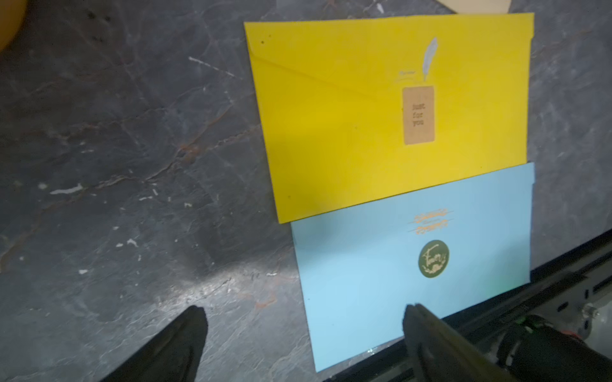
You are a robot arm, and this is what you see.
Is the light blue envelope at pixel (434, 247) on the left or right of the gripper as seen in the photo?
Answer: right
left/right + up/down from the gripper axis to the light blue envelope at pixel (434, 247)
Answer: 10.7cm right, then 2.8cm down
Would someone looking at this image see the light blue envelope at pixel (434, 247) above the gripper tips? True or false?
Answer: true
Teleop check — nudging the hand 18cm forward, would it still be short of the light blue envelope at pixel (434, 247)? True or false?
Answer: false
